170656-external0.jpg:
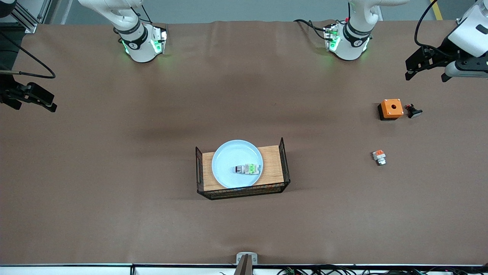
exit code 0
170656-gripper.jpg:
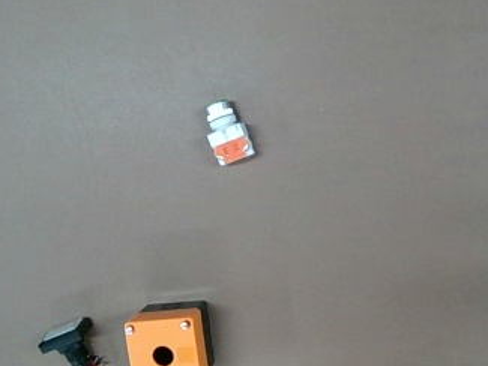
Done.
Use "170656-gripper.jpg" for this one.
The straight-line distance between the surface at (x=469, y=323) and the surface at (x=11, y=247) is 51.1 centimeters.
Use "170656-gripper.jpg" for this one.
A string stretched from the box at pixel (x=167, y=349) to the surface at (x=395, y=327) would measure 24.4 centimeters.
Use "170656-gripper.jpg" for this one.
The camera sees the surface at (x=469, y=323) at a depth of 60.1 centimeters.
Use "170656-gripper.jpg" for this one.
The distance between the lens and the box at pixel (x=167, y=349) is 61.0 centimeters.
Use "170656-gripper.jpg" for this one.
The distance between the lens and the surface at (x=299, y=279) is 62.8 centimeters.
